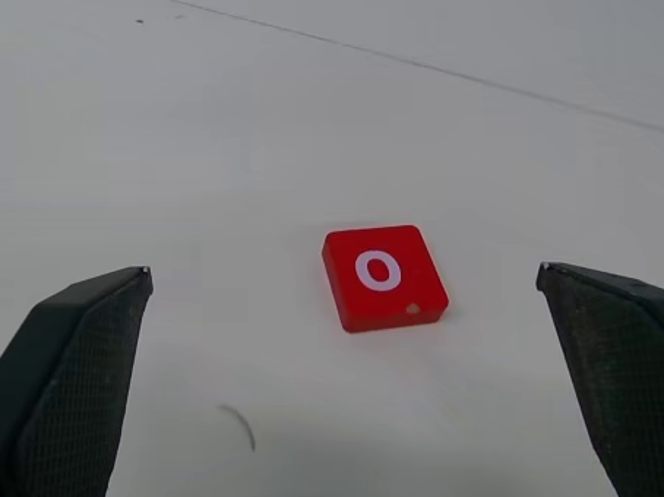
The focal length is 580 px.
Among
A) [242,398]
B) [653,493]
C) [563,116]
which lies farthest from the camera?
[563,116]

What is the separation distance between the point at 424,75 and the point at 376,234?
0.343ft

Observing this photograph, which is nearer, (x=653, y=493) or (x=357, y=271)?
(x=653, y=493)

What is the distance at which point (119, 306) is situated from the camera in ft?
0.281

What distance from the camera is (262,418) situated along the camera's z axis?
0.471 ft

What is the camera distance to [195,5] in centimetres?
25.0

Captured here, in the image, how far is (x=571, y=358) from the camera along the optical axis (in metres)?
0.100

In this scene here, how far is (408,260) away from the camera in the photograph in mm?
170

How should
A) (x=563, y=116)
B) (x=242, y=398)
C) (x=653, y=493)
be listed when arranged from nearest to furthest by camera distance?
(x=653, y=493) → (x=242, y=398) → (x=563, y=116)

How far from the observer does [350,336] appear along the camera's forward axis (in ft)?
0.549

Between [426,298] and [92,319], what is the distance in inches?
4.17

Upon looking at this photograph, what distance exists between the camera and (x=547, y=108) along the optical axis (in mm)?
249

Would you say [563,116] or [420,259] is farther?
[563,116]

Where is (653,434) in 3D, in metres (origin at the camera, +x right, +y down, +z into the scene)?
(0.040, 0.024, 0.076)

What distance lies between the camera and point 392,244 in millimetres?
172

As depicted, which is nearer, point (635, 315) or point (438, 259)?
point (635, 315)

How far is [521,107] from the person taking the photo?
24.6 cm

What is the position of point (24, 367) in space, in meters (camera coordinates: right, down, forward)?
(-0.035, 0.014, 0.063)

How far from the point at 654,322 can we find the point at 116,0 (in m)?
0.244

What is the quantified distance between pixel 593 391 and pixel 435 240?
105 millimetres

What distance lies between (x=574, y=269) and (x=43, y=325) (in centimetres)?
8.4

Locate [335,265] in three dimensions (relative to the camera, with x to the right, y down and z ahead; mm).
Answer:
(1, 5, 165)

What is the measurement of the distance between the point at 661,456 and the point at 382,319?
9.0cm
